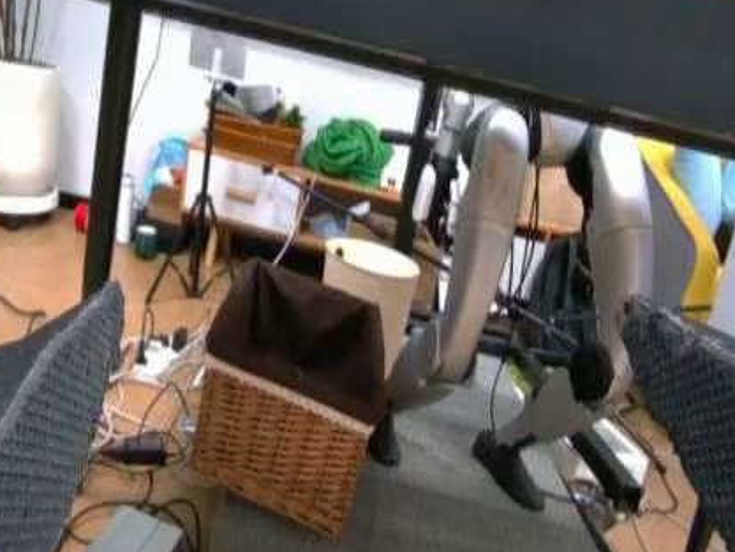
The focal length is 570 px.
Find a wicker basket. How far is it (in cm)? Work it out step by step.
Location: (272, 445)
Opposite edges: (201, 412), (354, 484)
Apparent size = √((354 − 201)² + (484 − 412)²) = 169 px
Actual size ≈ 28.6 cm
Distance = focal length × actual size ÷ apparent size = 570 × 28.6 ÷ 169 = 96.5 cm
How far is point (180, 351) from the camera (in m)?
1.669
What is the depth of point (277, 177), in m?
2.284
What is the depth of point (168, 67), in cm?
253.1
